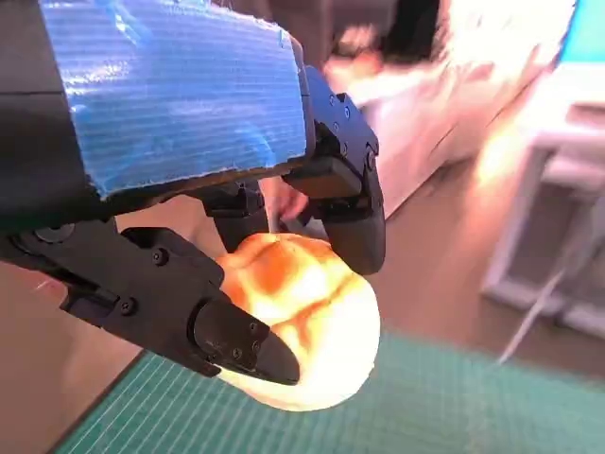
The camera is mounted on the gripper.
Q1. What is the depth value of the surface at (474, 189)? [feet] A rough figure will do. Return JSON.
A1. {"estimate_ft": 8}

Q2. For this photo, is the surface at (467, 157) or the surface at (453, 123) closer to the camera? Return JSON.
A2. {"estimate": "surface at (453, 123)"}

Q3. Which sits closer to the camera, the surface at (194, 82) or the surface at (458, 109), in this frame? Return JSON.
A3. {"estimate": "surface at (194, 82)"}

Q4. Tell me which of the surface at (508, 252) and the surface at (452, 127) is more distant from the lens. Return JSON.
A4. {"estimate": "surface at (452, 127)"}

